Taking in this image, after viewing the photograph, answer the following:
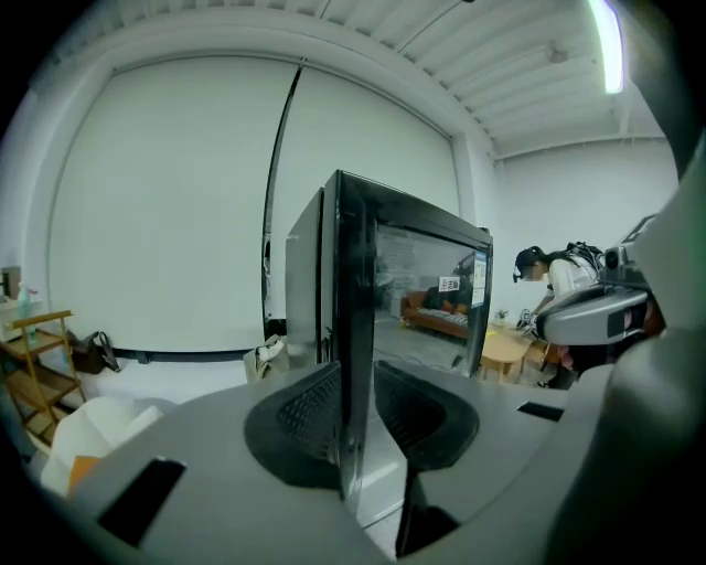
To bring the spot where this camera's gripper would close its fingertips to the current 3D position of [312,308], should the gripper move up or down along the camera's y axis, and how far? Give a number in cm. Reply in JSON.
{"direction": "up", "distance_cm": 2.8}

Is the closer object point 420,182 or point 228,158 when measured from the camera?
point 228,158

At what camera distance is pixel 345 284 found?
0.464 ft

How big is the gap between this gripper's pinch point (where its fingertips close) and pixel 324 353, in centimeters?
4.8

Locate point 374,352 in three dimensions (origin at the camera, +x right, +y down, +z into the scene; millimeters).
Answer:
(19, 69, 156)

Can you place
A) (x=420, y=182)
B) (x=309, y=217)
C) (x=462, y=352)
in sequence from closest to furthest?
(x=309, y=217) < (x=462, y=352) < (x=420, y=182)

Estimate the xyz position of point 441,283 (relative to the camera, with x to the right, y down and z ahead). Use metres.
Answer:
(0.120, 0.001, 0.215)

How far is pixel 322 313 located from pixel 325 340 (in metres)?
0.02

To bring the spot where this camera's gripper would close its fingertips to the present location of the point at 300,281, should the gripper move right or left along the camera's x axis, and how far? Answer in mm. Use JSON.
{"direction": "left", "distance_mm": 75}

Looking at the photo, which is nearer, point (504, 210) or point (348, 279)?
point (348, 279)

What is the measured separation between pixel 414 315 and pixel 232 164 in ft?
3.50

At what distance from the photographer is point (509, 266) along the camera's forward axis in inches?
75.25

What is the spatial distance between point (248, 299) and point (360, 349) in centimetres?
84.5

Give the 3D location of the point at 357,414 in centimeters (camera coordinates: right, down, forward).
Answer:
(0.3, 13.9, 14.8)

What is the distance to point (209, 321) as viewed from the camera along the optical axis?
2.244ft

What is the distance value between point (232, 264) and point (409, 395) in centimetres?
92.7

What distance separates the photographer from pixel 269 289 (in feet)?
2.79

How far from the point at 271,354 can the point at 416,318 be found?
0.76 m

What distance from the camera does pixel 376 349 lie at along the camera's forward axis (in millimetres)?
158

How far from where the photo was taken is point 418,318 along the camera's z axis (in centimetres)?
19.7

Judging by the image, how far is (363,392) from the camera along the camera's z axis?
15.0 cm

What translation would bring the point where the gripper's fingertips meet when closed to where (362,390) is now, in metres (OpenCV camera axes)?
(0.000, 0.054, 0.039)

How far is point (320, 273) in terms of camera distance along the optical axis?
0.15m

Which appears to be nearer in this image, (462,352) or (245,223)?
(462,352)

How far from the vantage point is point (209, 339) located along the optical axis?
68.6 cm

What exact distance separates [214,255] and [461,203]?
2.10 m

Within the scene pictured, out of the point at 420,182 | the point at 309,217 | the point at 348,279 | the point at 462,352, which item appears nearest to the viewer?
the point at 348,279
